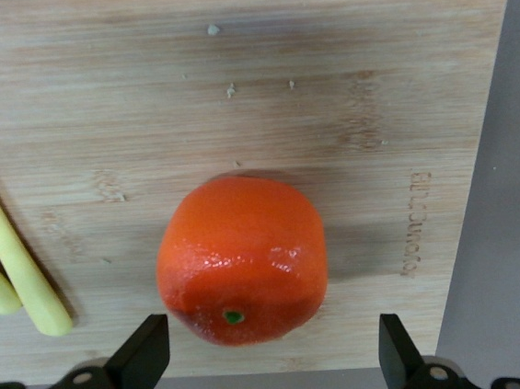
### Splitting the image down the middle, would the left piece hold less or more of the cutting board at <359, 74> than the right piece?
less

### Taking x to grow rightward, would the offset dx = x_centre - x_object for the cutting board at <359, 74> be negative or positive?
negative

